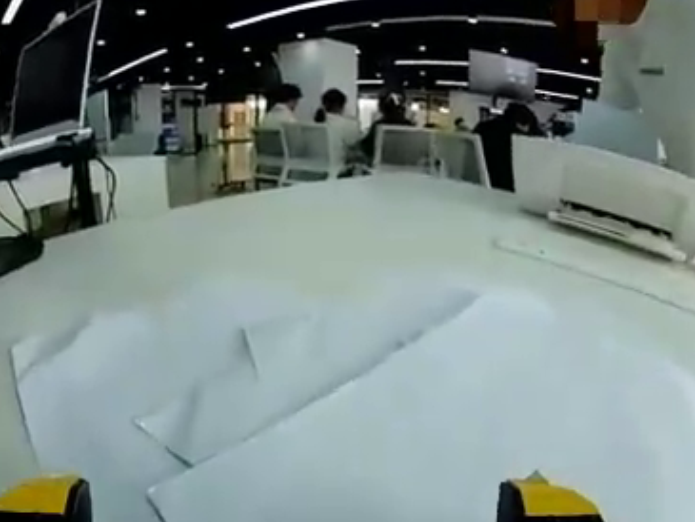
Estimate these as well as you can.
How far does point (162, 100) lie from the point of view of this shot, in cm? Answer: 448.2 centimetres.
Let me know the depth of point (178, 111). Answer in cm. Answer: 459.9 centimetres.
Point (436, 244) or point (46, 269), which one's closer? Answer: Point (46, 269).
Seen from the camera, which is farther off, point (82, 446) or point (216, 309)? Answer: Point (216, 309).
